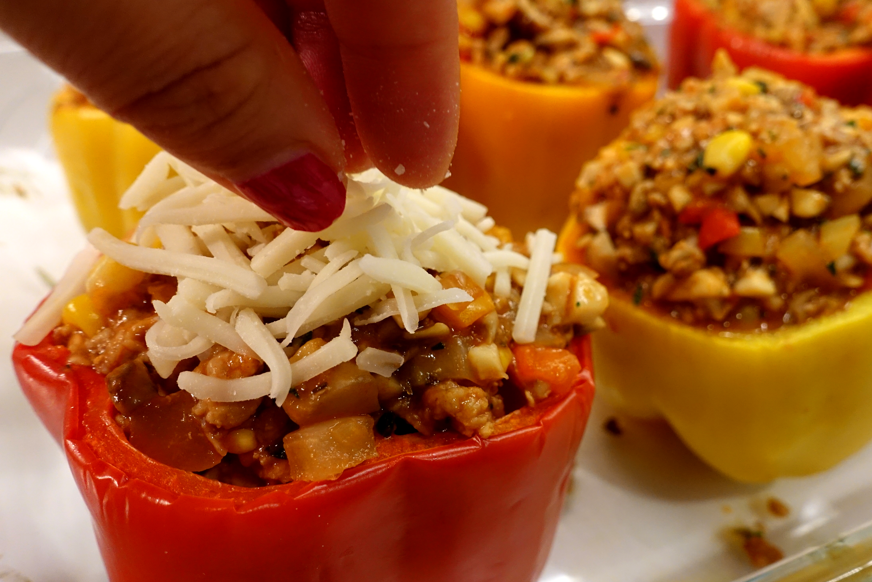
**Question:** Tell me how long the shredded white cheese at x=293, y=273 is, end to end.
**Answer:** approx. 7.5cm

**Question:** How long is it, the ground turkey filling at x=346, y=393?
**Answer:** approx. 7.4cm

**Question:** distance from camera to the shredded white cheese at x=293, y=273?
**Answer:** approx. 15.6cm

